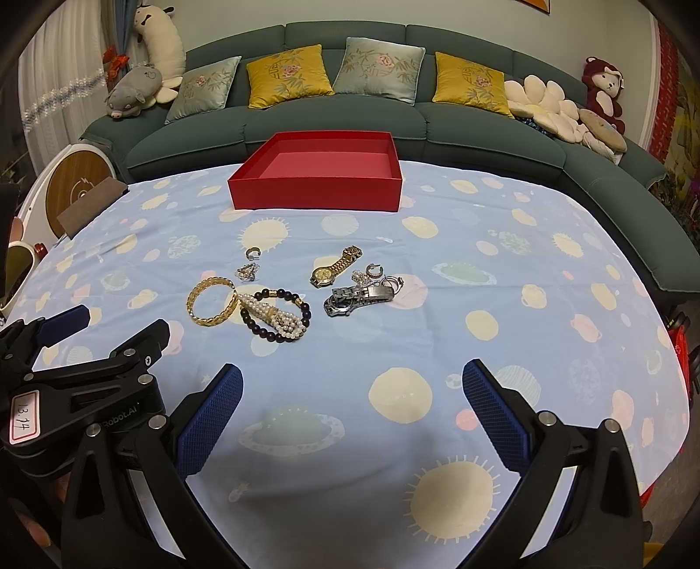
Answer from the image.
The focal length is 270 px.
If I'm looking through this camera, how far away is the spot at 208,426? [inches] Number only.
2.9
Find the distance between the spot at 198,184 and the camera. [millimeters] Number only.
443
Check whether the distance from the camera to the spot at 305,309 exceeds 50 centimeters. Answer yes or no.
No
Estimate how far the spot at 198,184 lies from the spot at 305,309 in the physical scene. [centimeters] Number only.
39.6
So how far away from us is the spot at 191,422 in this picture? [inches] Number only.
2.6
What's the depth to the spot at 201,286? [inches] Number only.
10.3
